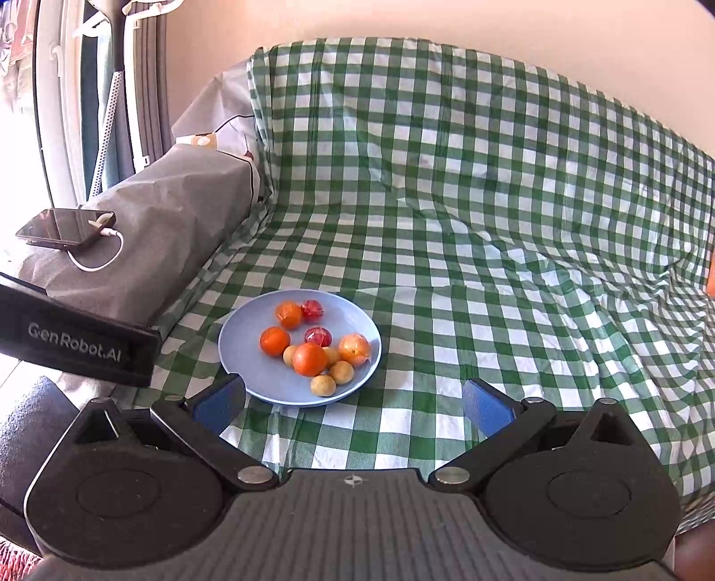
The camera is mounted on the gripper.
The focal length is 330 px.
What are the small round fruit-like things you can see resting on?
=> A light blue plate
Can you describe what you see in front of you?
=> A light blue plate holding round red, orange and tan fruit-like items sits on a green and white checked cloth, which also rises up behind it. On the left there is grey fabric with a dark phone-like device and a white cable on it. Black gripper jaws with blue pads are in the foreground.
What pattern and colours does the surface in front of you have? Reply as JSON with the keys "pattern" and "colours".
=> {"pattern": "checked", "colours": ["green", "white"]}
What's the depth to the blue plate at (250, 358)? In cm, please.
=> 38.8 centimetres
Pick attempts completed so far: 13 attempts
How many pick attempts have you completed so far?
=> I have completed 13 pick attempts so far.
